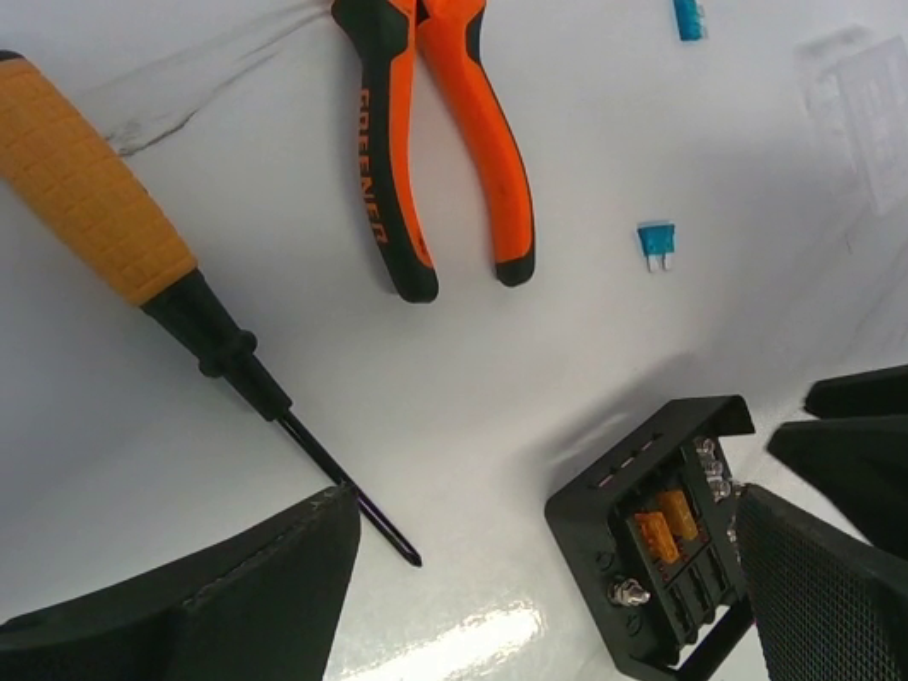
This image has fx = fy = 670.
* **fingertip-to-tiny yellow fuse @ (654, 528) distance:** 0.097 metres
* **the screwdriver left-right relation to gripper:** left
* **remaining stroke from the fingertips to the blue fuse @ (657, 234):** 0.154 metres
* **fingertips to the screwdriver along approach axis:** 0.049 metres
* **lateral move to align with the blue fuse @ (657, 234):** 0.053 metres right
